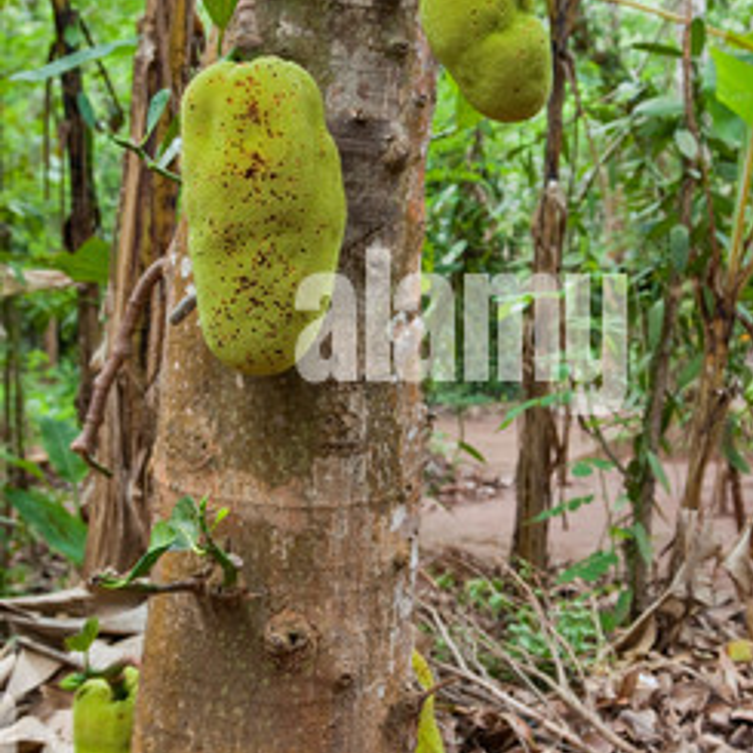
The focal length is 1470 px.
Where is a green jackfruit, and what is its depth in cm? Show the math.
Location: (259, 207)
Opposite edges: (256, 59), (262, 373)
Apparent span = √((262 − 256)² + (373 − 59)²) = 314 px
True span ≈ 34.9 cm
Depth = focal length × true span / apparent span = 1470 × 34.9 / 314 = 163.4 cm
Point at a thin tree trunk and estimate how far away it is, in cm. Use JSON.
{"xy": [145, 182], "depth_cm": 279.8}
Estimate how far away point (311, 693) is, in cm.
186.0
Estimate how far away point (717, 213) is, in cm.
349.2
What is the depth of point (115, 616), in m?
2.606
